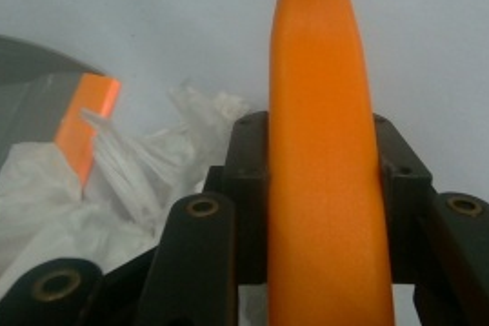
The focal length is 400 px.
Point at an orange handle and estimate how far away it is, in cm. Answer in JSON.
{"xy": [329, 259], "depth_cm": 7.1}
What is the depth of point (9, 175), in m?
0.158
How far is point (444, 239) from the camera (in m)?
0.065
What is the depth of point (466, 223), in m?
0.066
